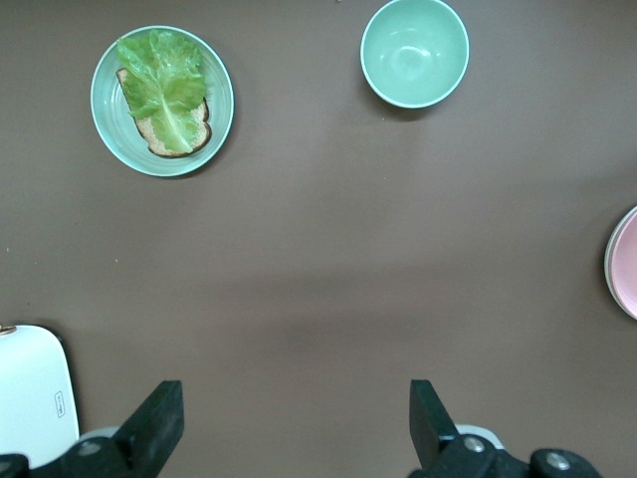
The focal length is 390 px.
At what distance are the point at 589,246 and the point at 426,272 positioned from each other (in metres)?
0.237

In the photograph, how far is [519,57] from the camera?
523mm

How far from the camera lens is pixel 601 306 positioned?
0.562 m

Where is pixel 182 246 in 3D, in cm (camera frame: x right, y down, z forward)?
(-20.7, 0.5, 57.3)

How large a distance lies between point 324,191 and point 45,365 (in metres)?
0.474

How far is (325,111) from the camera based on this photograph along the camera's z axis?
1.775 ft

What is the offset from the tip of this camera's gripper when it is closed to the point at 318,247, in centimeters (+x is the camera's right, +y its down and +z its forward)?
(0.7, -5.6, 40.0)

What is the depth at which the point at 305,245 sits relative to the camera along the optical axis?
0.565 metres

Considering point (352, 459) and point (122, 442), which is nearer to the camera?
point (122, 442)

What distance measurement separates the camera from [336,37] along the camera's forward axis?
1.733ft

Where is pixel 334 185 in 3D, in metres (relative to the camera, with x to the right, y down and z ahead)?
(0.019, -0.082, 0.553)

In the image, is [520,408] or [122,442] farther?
[520,408]

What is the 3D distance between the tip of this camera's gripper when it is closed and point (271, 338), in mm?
434

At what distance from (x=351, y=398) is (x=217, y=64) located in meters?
0.525

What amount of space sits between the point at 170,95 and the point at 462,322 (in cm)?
52.3

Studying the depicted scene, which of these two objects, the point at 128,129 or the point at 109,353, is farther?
the point at 109,353

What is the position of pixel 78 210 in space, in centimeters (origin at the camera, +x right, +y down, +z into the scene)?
(-36.4, -4.9, 57.2)

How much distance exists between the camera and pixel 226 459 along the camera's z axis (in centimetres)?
61.4

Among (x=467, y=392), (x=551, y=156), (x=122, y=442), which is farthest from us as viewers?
(x=467, y=392)

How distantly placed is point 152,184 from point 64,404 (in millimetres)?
361

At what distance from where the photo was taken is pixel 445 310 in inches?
22.45

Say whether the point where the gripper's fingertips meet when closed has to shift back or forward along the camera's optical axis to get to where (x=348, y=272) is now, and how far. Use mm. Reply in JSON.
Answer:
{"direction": "forward", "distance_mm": 403}

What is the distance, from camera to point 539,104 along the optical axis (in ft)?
1.737

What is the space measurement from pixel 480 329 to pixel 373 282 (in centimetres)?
17.5

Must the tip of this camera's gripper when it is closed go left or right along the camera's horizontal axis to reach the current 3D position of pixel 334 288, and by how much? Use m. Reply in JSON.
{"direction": "right", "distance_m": 0.030}

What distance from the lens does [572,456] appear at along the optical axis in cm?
9.5

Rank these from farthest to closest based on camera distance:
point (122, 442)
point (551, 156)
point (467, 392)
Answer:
point (467, 392) > point (551, 156) > point (122, 442)
